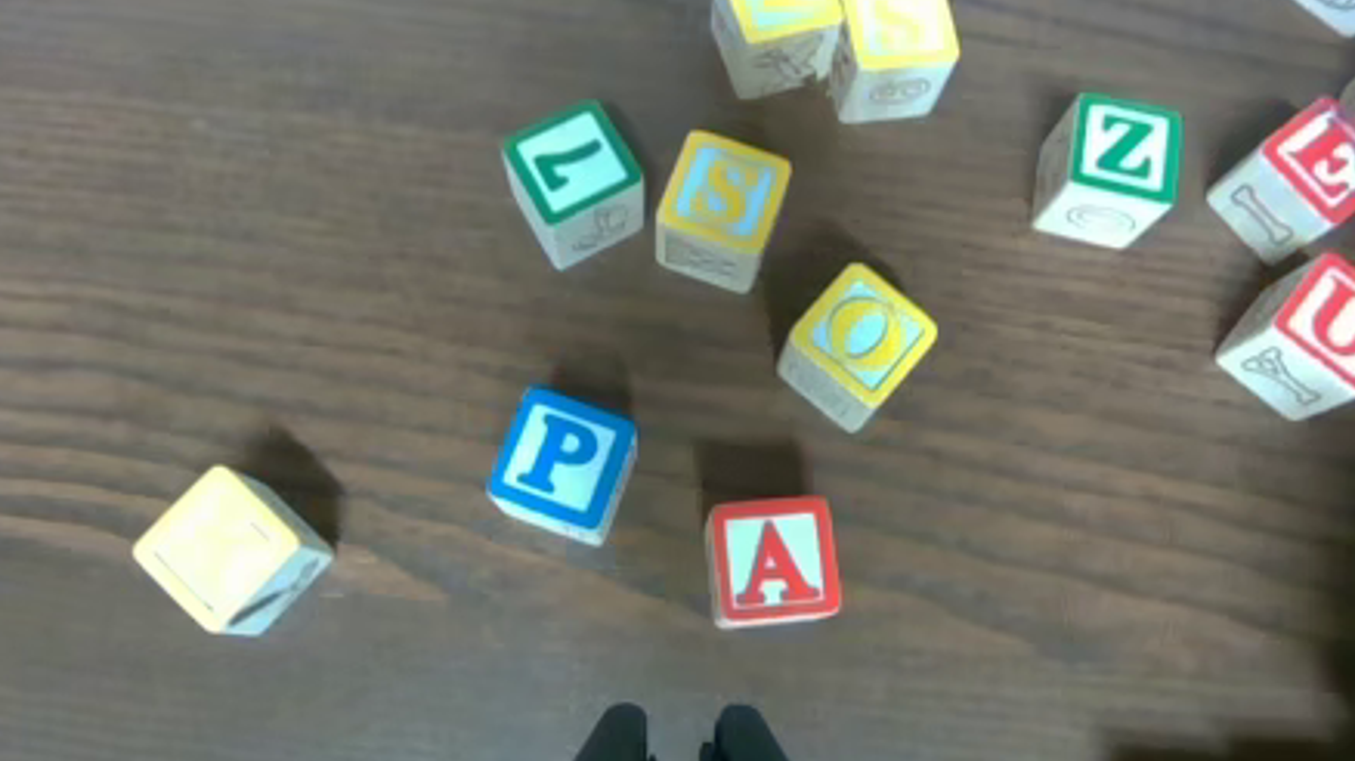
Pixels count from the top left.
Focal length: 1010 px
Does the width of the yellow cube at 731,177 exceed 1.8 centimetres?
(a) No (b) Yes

(b)

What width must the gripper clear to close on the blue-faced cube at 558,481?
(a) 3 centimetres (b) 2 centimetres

(a)

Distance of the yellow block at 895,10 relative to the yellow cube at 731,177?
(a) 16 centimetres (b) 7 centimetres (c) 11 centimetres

(b)

